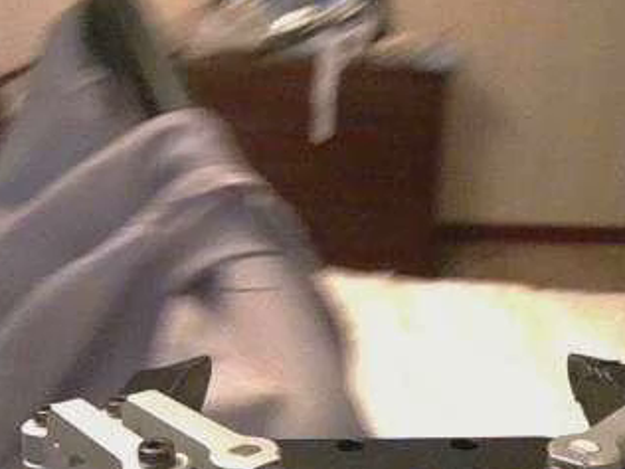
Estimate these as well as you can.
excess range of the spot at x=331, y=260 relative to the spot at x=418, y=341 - 6 feet
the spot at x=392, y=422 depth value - 4 feet
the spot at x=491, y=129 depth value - 12 feet
